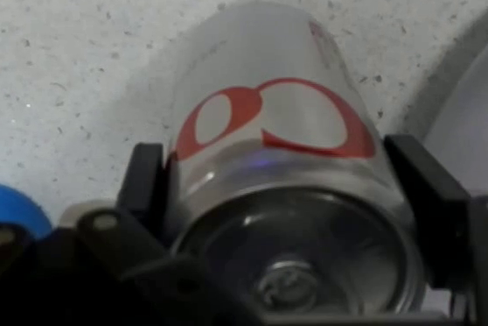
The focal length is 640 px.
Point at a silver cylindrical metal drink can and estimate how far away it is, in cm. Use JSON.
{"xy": [290, 214], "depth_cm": 13.1}
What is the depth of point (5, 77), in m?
0.252
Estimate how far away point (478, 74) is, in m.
0.211
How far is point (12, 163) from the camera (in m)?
0.270
